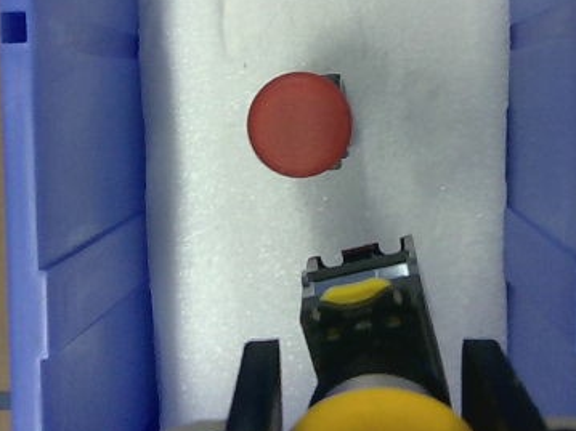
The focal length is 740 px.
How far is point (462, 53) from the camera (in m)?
0.341
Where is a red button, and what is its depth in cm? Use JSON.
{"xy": [299, 117], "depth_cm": 26.7}
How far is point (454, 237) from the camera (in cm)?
34.5
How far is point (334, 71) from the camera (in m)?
0.345
